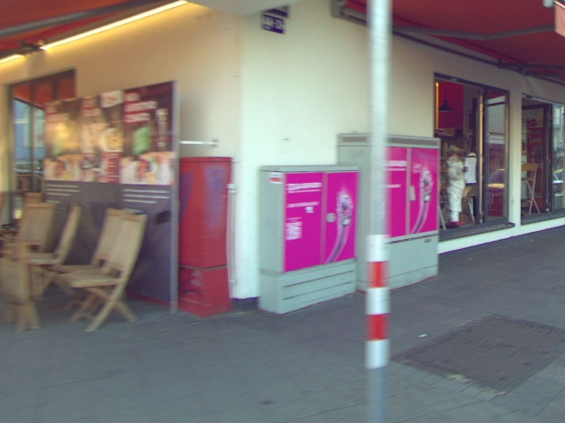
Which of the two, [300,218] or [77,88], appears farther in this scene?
[77,88]

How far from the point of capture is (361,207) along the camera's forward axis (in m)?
6.12

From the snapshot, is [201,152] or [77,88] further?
[77,88]

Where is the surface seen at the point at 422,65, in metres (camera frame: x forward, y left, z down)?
(7.39, -1.92, -1.94)

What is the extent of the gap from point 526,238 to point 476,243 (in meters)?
1.90

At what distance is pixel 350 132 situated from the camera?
20.4 ft

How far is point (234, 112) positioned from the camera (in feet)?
18.3

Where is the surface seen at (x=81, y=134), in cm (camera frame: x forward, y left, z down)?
(709, 237, -91)

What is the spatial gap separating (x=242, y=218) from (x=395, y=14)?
3692 millimetres

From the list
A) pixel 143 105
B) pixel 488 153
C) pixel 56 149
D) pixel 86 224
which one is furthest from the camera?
pixel 488 153

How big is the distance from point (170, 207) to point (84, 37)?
11.6 ft

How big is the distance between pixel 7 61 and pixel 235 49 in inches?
242

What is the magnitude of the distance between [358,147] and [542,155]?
716 centimetres

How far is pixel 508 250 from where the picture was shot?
343 inches

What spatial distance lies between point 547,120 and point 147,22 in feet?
27.2

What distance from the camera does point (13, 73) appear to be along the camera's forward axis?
9.88m

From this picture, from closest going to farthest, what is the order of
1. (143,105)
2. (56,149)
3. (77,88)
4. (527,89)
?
1. (143,105)
2. (56,149)
3. (77,88)
4. (527,89)

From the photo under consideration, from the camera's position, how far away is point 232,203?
18.2 feet

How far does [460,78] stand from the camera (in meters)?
8.23

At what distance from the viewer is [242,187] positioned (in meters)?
5.54

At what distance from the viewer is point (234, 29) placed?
18.3 ft

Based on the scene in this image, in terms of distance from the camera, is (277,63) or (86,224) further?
(86,224)

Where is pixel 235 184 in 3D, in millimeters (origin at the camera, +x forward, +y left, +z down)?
(5554, 439, -263)
